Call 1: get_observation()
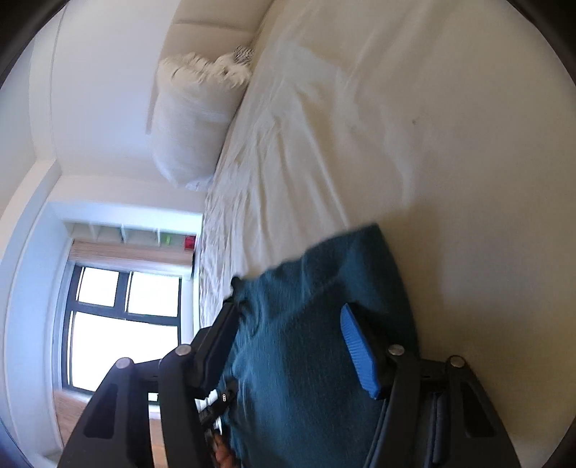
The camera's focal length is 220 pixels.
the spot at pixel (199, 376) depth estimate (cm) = 6.2
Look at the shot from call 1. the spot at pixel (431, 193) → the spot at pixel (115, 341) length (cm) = 277.4
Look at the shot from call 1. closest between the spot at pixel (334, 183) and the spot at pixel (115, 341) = spot at pixel (334, 183)
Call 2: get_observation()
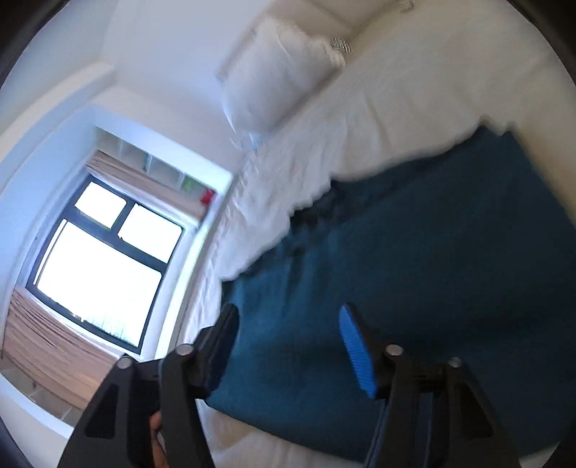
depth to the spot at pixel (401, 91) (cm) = 26.8
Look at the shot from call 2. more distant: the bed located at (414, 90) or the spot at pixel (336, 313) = bed located at (414, 90)
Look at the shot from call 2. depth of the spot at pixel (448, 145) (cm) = 16.0
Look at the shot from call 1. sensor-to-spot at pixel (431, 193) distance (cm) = 8.3
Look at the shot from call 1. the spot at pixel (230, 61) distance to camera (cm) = 79.7
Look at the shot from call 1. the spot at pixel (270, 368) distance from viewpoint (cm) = 17.4
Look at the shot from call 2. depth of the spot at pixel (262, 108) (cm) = 92.3
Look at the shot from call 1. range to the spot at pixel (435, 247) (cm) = 8.0
